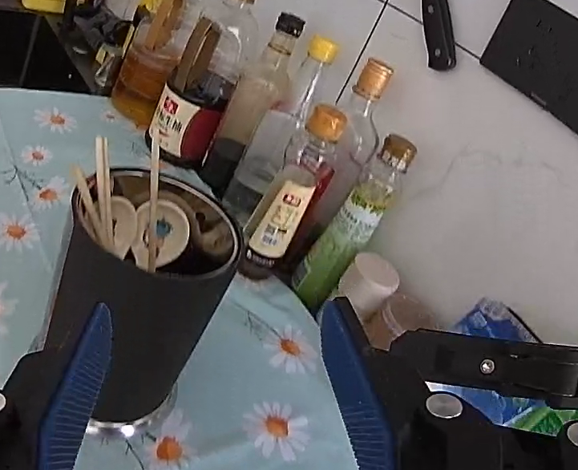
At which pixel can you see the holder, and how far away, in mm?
(145, 292), 246 mm

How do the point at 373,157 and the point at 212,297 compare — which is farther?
the point at 373,157

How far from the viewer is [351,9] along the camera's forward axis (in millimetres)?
535

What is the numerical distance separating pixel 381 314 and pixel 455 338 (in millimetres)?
289

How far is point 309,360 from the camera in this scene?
48.1 centimetres

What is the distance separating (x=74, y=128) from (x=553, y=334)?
0.621 meters

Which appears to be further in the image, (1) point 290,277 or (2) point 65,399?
(1) point 290,277

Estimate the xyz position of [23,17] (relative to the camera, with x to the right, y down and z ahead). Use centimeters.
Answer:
(-56.6, -46.7, 88.3)

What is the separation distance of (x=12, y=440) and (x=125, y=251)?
10.21 inches

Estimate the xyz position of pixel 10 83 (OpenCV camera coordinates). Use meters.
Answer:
(-0.628, -0.339, 0.956)

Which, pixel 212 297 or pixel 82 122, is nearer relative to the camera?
pixel 212 297

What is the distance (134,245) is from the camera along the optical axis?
0.329m

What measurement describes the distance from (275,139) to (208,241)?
0.269 m

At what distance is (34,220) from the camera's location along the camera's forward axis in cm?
45.0

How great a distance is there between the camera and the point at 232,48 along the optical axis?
581 mm

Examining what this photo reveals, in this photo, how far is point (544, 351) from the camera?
0.151 metres

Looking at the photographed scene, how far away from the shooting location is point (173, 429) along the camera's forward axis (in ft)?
1.159

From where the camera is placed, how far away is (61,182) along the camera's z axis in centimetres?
51.3
